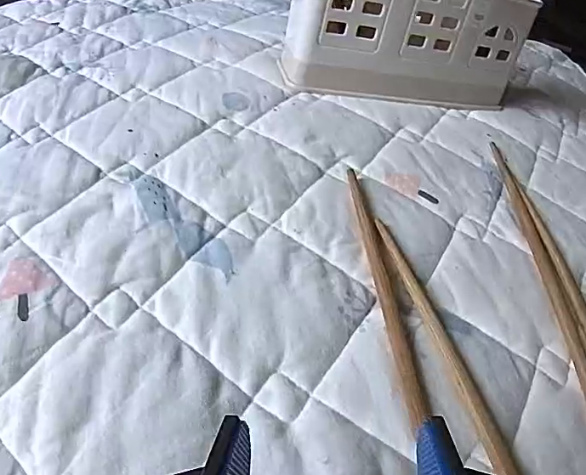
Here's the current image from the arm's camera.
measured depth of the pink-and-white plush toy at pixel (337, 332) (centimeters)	not in frame
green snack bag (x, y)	no green snack bag in this image
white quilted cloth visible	YES
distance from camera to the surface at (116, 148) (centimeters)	29
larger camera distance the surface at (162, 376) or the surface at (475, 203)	surface at (475, 203)
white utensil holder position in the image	(407, 14)
